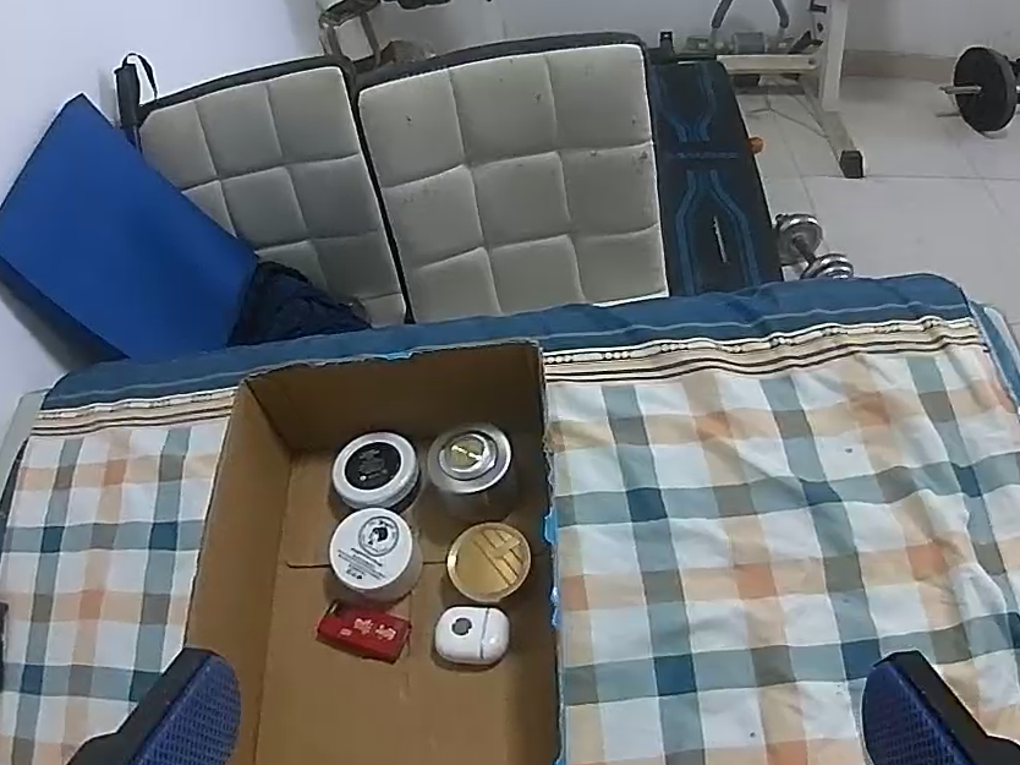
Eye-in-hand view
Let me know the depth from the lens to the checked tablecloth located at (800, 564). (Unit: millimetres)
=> 570 millimetres
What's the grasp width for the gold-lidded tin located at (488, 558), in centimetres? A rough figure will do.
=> 7 centimetres
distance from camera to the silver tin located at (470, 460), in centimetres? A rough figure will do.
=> 59 centimetres
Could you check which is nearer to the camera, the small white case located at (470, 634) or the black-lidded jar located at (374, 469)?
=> the small white case
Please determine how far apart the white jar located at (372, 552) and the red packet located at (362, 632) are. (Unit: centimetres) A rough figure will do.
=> 6 centimetres
